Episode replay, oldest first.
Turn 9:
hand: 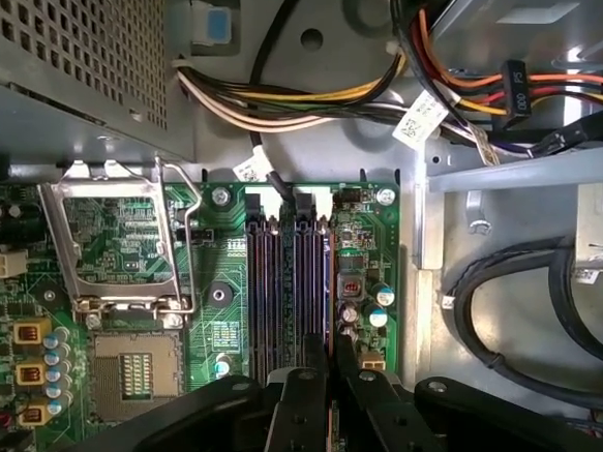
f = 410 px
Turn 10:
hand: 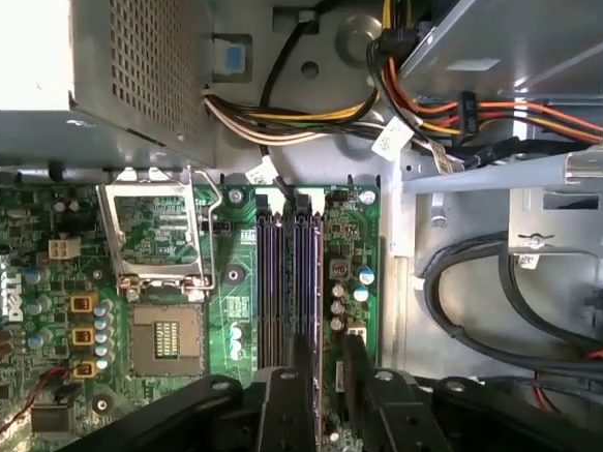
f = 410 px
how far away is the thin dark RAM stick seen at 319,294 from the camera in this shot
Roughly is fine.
approx. 0.21 m
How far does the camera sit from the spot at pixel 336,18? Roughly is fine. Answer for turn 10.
approx. 0.23 m
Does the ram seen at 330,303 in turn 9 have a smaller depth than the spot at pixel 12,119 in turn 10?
no
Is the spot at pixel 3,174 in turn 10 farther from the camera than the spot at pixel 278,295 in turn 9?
yes
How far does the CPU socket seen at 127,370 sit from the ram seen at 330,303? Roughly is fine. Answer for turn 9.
approx. 0.10 m
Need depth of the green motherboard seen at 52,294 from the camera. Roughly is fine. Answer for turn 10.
approx. 0.22 m
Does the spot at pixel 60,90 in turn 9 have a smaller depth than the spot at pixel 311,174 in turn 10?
yes
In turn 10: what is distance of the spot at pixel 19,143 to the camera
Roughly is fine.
approx. 0.12 m
